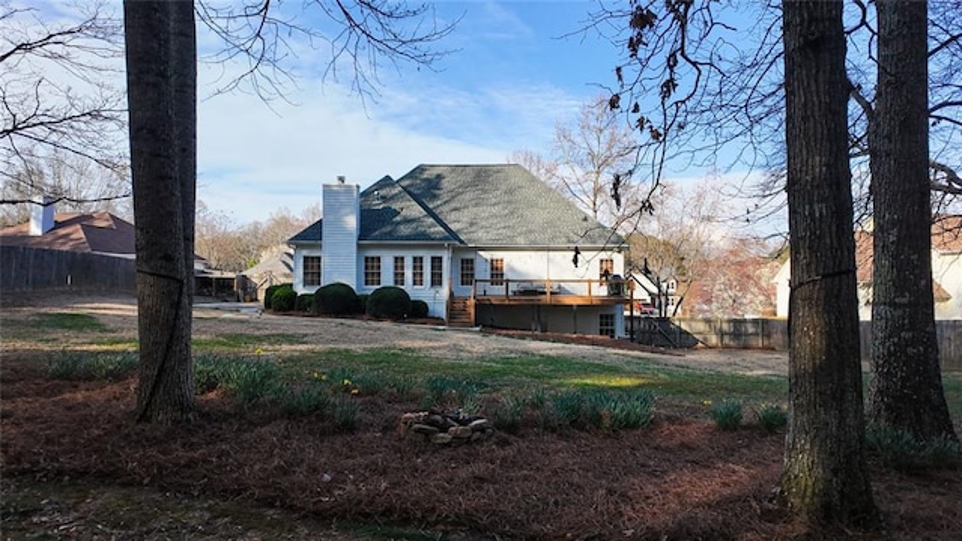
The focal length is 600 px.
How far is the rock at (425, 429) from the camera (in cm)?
457.8
